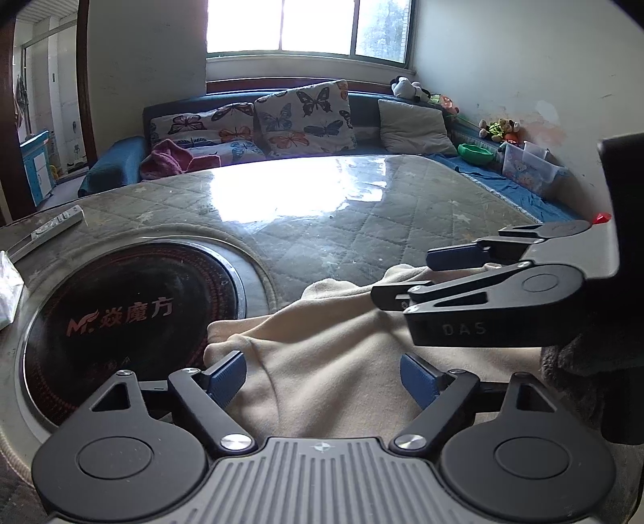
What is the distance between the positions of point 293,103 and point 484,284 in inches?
70.20

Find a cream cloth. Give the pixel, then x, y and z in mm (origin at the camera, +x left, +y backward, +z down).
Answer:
(322, 354), at (1, -178, 43)

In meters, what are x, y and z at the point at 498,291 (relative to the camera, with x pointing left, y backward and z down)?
(-0.076, -0.115, 0.003)

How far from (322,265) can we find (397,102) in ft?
6.817

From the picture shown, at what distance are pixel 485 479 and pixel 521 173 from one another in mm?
2127

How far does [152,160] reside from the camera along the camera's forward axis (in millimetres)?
1160

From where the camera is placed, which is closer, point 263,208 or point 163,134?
point 263,208

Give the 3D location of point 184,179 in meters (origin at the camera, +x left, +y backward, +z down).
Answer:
(0.235, -0.443, -0.175)

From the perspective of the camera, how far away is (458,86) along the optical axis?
80.28 inches

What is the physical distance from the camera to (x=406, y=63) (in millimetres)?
2423

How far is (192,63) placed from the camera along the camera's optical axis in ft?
4.312

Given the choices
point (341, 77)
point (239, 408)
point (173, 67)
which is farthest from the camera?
point (341, 77)

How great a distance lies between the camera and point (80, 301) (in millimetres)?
221

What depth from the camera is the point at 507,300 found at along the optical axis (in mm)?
106

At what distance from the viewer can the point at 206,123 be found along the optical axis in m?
1.386

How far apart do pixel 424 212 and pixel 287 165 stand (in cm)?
25.5

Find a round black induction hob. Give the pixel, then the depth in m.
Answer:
(132, 323), 0.212 m

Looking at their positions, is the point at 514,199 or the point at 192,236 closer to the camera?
the point at 192,236

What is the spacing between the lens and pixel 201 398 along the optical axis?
0.080m
